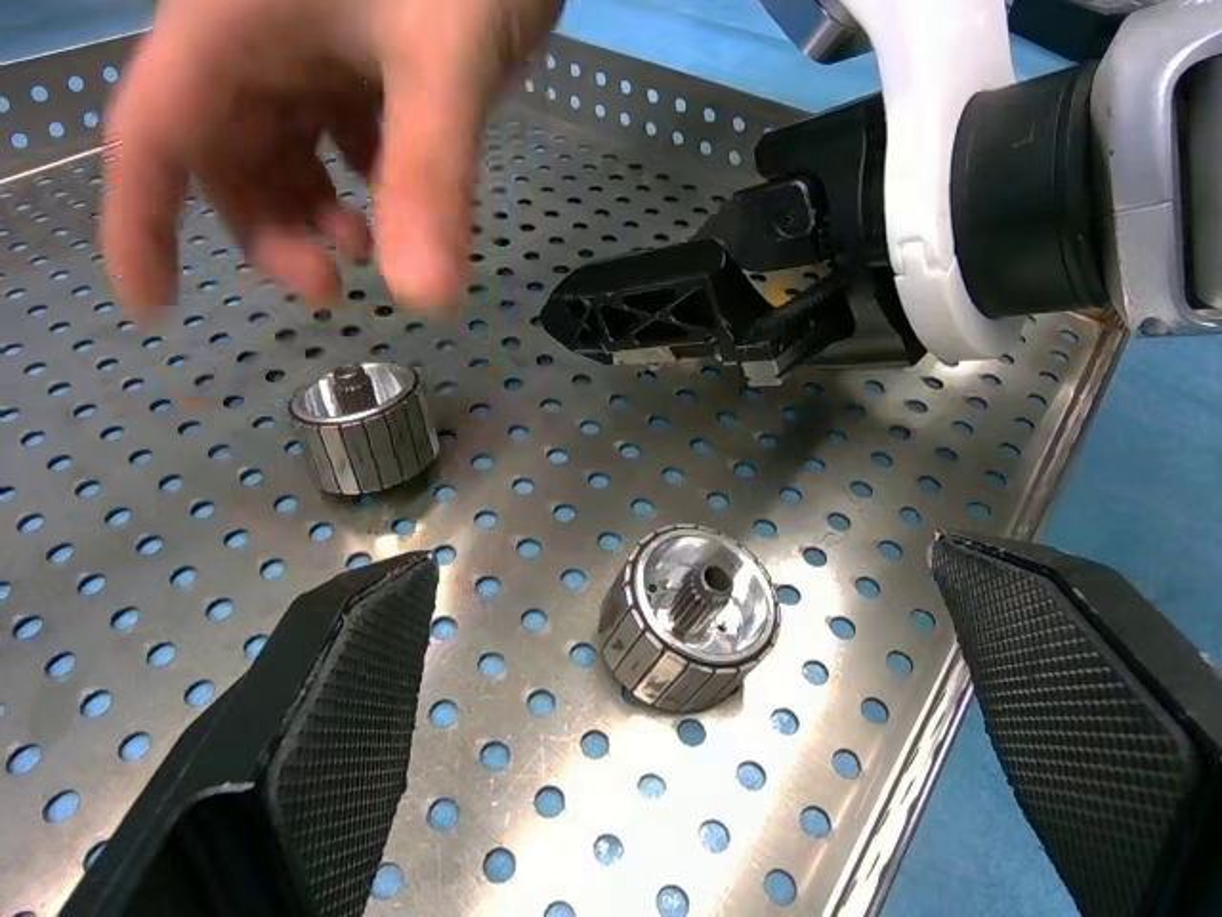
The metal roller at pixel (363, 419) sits 18.4 cm from the camera.
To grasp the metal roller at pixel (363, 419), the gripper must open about 3.1 cm.
